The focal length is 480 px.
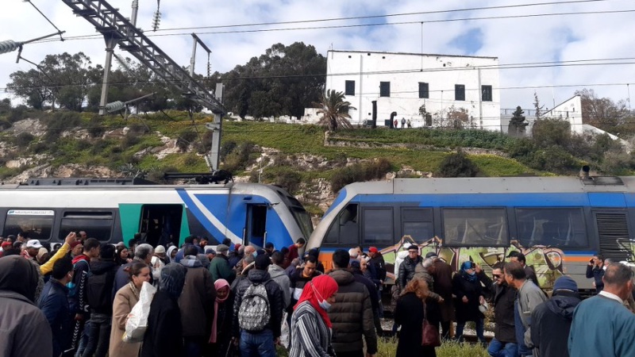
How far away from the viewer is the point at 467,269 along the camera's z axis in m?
8.48

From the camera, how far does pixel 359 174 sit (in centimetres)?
3309

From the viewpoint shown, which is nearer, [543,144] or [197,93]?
[197,93]

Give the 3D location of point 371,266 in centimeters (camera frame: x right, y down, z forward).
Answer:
(109, 178, 956)

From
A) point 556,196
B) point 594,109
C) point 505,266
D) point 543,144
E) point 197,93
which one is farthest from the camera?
point 594,109

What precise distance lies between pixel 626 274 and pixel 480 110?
150 ft

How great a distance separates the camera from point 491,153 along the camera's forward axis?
39.4 metres

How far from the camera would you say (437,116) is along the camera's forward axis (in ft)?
154

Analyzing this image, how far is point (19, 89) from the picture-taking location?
60.6 m

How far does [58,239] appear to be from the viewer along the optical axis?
49.1ft

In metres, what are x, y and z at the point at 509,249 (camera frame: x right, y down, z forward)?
(4.78, 1.77, 11.89)

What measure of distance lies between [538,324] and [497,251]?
25.3ft

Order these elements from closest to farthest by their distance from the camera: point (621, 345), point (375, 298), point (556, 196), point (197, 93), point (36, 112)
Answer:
point (621, 345) → point (375, 298) → point (556, 196) → point (197, 93) → point (36, 112)

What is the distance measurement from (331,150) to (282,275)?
32.7m

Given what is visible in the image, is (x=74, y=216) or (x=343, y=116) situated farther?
(x=343, y=116)

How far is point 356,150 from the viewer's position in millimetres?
39219

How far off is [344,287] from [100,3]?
35.2 ft

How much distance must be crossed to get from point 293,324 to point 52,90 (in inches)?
2872

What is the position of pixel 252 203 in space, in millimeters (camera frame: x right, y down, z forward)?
(-1904, 736, 14023)

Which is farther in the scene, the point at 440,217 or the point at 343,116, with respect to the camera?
the point at 343,116

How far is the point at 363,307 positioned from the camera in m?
5.16

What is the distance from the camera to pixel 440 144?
4006 centimetres

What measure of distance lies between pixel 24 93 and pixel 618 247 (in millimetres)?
74732
